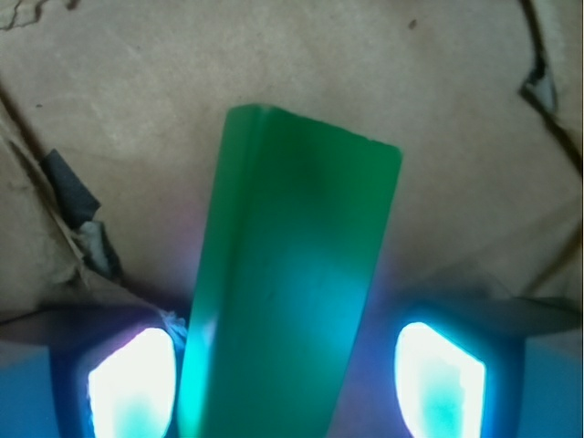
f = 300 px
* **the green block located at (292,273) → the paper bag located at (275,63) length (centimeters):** 4.0
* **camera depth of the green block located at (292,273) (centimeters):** 5.3
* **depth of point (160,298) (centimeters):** 6.8
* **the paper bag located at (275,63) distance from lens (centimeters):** 5.7
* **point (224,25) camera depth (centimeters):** 5.5
